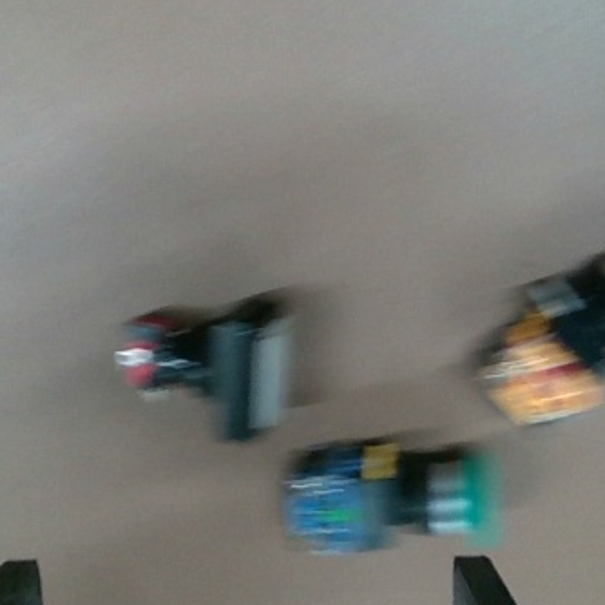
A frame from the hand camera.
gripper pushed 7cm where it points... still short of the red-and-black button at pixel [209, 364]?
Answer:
Yes
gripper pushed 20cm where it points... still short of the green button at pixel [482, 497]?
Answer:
No
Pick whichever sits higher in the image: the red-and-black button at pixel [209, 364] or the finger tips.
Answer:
The red-and-black button at pixel [209, 364]
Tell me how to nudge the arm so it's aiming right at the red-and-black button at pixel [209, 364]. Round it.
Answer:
2cm to the left, 3cm up
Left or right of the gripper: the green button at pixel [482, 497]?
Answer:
Right
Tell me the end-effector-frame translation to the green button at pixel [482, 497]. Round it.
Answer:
8cm to the right, 2cm down, 10cm forward
